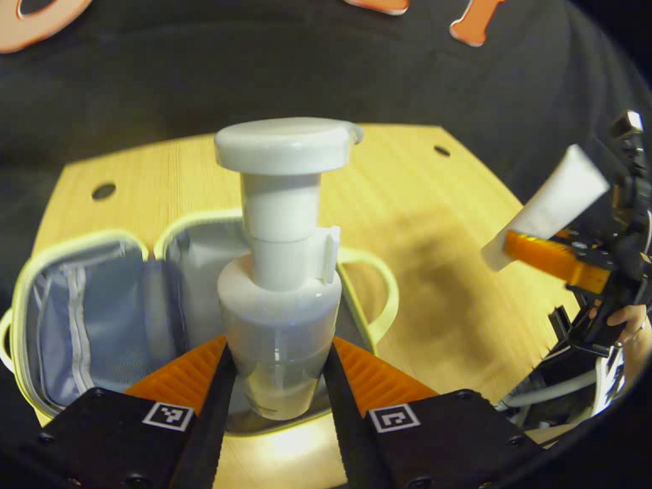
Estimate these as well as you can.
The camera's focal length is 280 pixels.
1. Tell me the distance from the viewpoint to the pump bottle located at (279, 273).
9.3 centimetres.
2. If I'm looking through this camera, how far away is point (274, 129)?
7.1 centimetres.
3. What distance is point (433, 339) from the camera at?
34.0 centimetres.
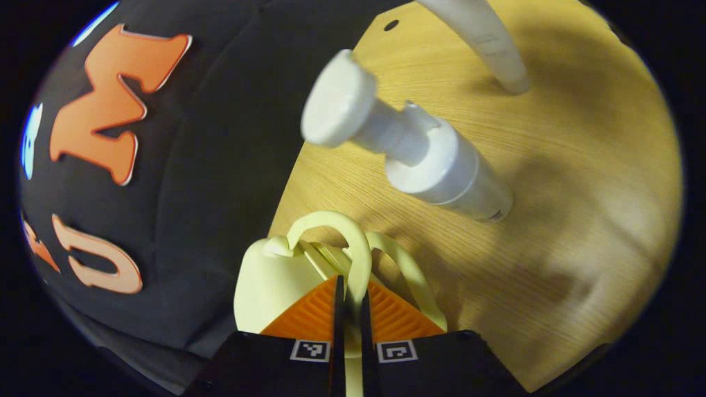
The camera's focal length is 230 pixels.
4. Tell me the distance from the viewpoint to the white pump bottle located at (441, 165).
10.0 centimetres.
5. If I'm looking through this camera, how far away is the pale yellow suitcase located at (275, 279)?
18.4 centimetres.
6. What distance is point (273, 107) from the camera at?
49.2 centimetres.
